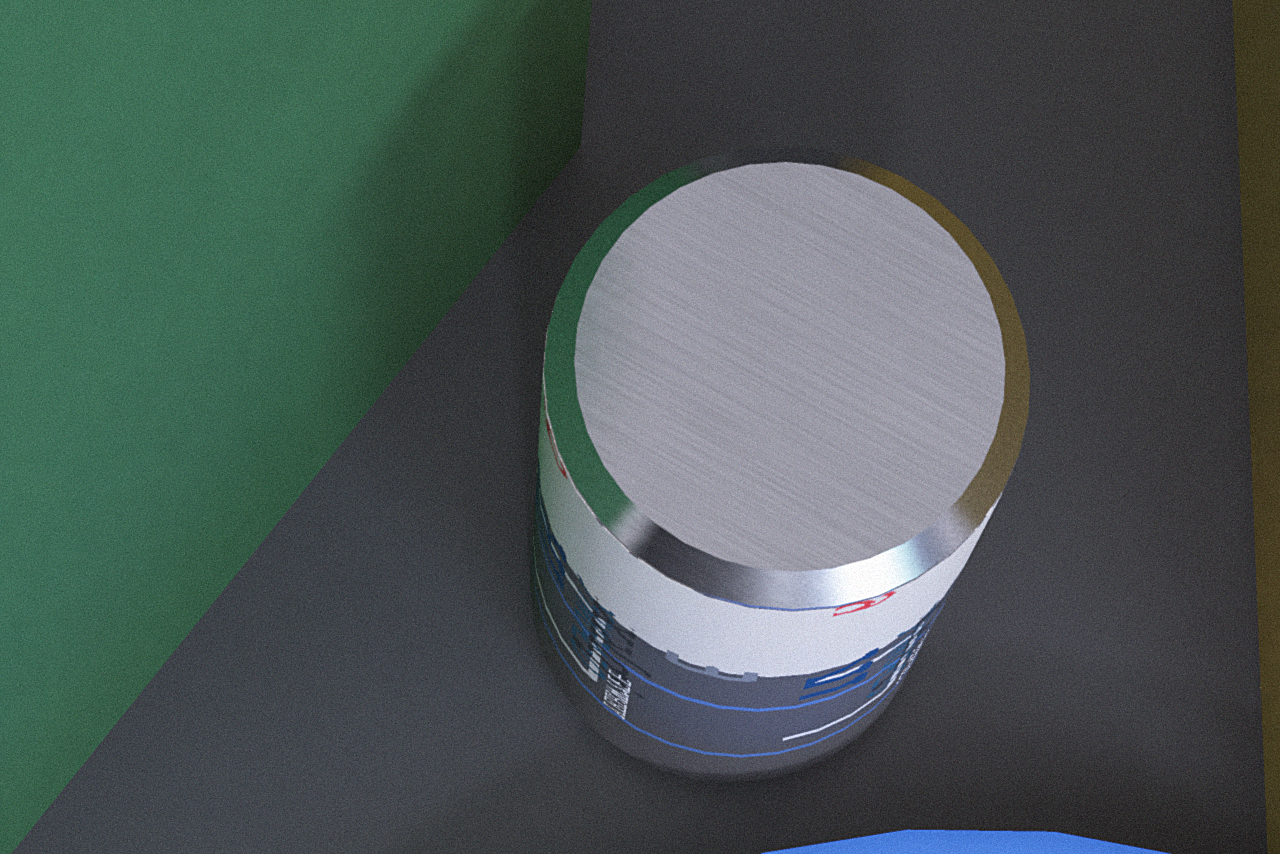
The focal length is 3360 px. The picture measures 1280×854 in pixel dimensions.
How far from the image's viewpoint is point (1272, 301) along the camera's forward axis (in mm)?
566

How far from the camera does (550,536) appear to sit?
0.490 m

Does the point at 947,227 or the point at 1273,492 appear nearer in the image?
the point at 947,227

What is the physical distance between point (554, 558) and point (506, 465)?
7.8 cm

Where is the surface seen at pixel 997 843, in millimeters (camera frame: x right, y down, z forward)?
(57, 66, 533)

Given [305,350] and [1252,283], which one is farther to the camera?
[1252,283]

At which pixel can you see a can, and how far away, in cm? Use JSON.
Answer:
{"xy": [765, 455], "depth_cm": 44.6}

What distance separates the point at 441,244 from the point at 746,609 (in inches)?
4.82

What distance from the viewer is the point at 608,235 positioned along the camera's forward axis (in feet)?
1.497

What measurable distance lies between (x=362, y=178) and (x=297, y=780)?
12.0 centimetres

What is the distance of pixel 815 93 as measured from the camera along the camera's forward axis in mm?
595

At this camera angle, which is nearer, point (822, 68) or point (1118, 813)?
point (1118, 813)

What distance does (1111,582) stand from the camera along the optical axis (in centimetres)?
57.0

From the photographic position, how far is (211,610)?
1.842ft

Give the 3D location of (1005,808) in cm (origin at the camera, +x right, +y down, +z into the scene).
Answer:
(6.1, 6.3, 55.8)

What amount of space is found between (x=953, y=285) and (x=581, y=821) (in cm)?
14.0

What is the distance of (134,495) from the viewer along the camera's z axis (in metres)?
0.479

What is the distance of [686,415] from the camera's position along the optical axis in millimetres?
447
